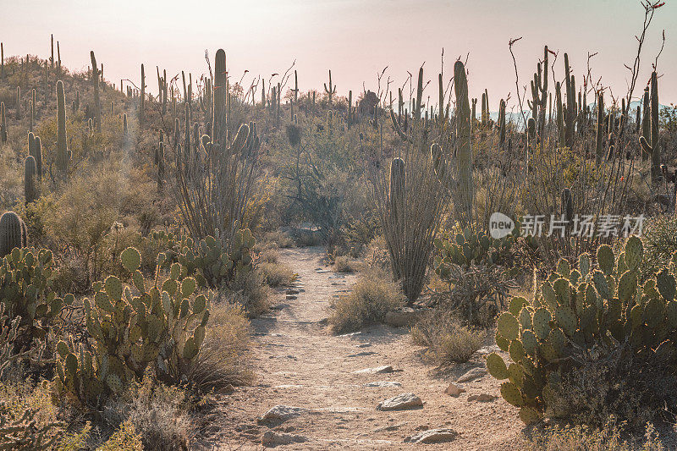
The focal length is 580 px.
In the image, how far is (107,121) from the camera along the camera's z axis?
3006 centimetres

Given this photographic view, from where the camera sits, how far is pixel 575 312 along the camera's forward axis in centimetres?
386

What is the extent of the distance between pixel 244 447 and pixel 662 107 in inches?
817

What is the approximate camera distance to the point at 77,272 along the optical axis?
936 centimetres

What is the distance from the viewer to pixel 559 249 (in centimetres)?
768

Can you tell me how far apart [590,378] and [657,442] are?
2.05ft

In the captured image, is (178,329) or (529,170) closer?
(178,329)

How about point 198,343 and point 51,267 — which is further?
point 51,267

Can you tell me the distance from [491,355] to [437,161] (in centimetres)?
642

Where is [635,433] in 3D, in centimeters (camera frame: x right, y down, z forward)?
(177, 124, 346)

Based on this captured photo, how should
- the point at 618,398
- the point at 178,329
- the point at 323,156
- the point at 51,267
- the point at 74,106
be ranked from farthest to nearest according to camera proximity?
the point at 74,106 → the point at 323,156 → the point at 51,267 → the point at 178,329 → the point at 618,398

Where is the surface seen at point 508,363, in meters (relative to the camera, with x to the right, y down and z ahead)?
(1.50, 1.22, 5.15)

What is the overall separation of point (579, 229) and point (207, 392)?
5.04 meters

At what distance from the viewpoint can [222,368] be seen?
5465 millimetres

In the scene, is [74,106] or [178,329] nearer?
[178,329]

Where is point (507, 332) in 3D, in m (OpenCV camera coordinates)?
(1.18, 0.75, 4.06)

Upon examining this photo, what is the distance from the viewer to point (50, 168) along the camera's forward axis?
800 inches

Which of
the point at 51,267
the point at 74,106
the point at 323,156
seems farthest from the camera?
the point at 74,106

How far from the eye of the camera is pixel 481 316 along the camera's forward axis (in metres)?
7.22

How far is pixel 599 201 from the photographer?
23.4ft

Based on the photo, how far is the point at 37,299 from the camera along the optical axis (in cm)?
587

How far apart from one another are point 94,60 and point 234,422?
1430 inches

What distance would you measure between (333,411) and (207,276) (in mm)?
4761
